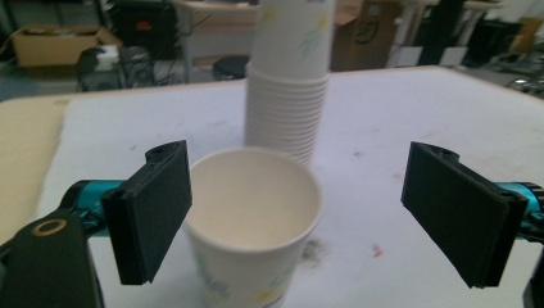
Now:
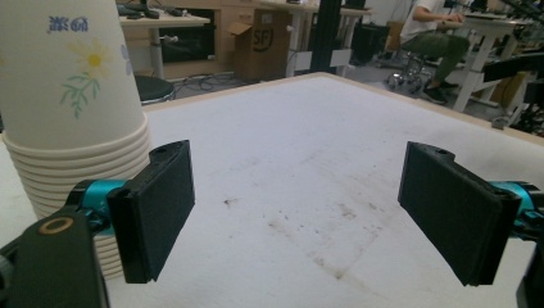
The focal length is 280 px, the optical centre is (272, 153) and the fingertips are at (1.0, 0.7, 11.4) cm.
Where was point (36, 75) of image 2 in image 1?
[291, 27]
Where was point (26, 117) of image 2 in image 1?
[272, 54]
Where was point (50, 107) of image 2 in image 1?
[291, 49]
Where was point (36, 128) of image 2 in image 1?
[276, 62]
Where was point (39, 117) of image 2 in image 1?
[281, 55]
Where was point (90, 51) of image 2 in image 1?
[322, 16]
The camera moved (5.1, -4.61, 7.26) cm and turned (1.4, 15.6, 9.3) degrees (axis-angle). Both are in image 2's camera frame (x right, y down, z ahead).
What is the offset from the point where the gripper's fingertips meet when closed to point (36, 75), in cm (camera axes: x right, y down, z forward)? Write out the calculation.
Same point in image 1: (291, 27)
Lens distortion: small
With the camera's turn undone = (291, 27) rotated by (-1.4, -15.6, -9.3) degrees = (194, 37)
Shift in x = 194 - 36 = 158 px
Pixels from centre = 194 - 272 = -78 px
Depth = (focal length · move right - pixels from centre · move ahead) / shift = (280 · 5.1 - (-78) · 7.26) / 158 = (1428 - (-566.28)) / 158 = 1994.28 / 158 = 12.6 cm
Right of the camera = (x - centre x) · depth / focal length = (36 - 272) · 12.6 / 280 = -10.6 cm
Down from the camera = (y - centre y) · depth / focal length = (75 - 153) · 12.6 / 280 = -3.5 cm
Offset = (right, down, depth) - fingertips = (-10.6, -3.5, 12.6) - (1.0, 0.7, 11.4) = (-11.6, -4.2, 1.2) cm
Between the fingers? no
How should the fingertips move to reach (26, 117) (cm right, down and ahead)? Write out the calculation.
Same point in image 1: (272, 54)
Lens distortion: small
With the camera's turn undone = (272, 54) rotated by (-1.4, -15.6, -9.3) degrees = (178, 65)
Shift in x = 178 - 26 = 152 px
Pixels from centre = 178 - 272 = -94 px
Depth = (focal length · move right - pixels from centre · move ahead) / shift = (280 · 5.1 - (-94) · 7.26) / 152 = (1428 - (-682.44)) / 152 = 2110.44 / 152 = 13.9 cm
Right of the camera ≈ -12.4 cm
Down from the camera ≈ -1.8 cm
Offset = (right, down, depth) - fingertips = (-12.4, -1.8, 13.9) - (1.0, 0.7, 11.4) = (-13.4, -2.5, 2.5) cm
Between the fingers? no
